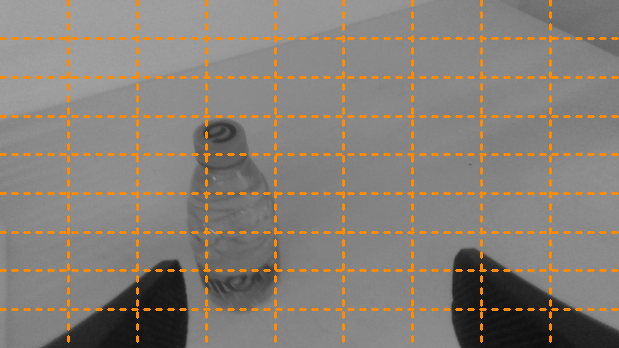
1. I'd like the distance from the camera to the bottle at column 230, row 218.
Approx. 0.294 metres
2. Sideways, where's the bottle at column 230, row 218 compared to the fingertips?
0.057 metres left
